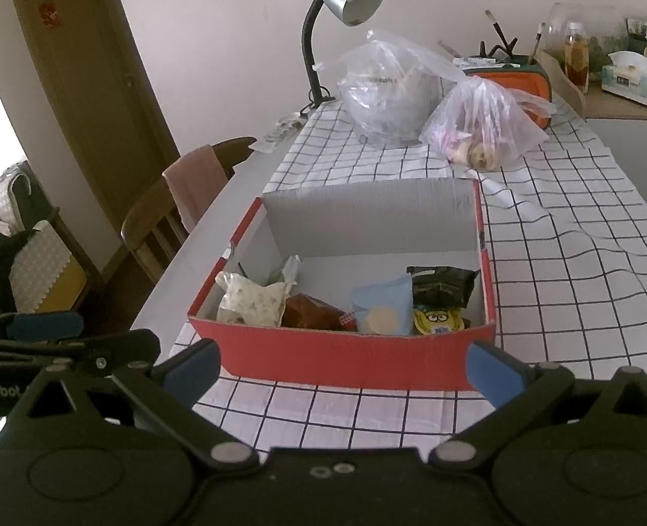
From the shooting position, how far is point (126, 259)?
2.29 metres

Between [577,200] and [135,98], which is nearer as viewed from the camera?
[577,200]

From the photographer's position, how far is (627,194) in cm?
46.2

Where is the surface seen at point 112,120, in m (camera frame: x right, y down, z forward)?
(-1.441, -0.941, 2.156)

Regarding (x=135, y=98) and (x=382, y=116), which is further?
(x=135, y=98)

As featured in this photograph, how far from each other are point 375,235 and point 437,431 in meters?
0.27

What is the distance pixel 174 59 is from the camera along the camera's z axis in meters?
1.10

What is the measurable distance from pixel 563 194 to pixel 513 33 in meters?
0.65

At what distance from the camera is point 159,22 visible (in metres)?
1.01

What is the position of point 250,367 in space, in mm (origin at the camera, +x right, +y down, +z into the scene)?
(-79, 112, 394)

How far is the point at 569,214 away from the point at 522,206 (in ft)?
0.25

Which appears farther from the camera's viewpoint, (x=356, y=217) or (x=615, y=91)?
(x=615, y=91)

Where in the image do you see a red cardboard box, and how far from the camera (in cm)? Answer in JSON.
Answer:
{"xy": [343, 358], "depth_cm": 32.4}

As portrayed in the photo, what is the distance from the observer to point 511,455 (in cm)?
5.1

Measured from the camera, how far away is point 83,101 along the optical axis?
74.30 inches

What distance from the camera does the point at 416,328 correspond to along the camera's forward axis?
1.102 ft

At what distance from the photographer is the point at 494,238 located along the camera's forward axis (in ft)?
1.58

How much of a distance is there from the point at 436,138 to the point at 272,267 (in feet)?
1.28

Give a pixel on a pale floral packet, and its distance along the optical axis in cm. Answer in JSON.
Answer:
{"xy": [250, 300], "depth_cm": 35.1}
